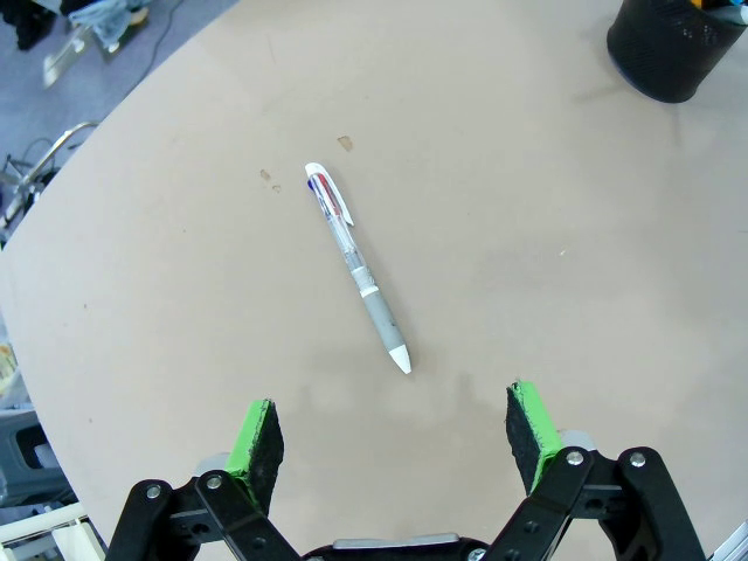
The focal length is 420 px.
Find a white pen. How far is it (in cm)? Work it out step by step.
Pixel: (357, 267)
Opposite edges: (312, 162), (409, 372)
Size in pixels = √((409 − 312)² + (372 − 162)²) = 231 px
Real size ≈ 14.2 cm
Distance from the camera = focal length × real size ÷ size in pixels = 420 × 14.2 ÷ 231 = 25.8 cm
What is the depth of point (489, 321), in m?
0.24
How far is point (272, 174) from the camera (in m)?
0.27
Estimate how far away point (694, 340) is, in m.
0.21
